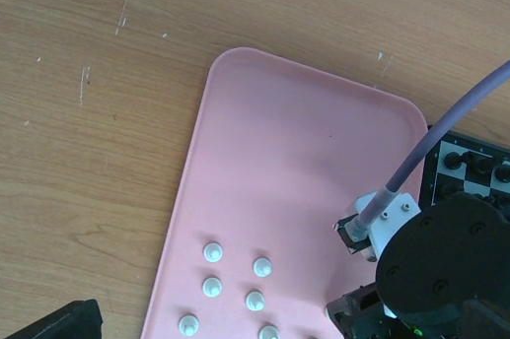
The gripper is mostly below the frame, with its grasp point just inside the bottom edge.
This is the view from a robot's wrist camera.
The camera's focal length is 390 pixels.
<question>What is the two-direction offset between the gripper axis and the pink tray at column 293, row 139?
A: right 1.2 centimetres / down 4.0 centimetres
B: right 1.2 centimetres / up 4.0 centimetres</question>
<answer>A</answer>
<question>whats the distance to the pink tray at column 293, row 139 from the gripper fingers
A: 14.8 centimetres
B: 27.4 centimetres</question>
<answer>B</answer>
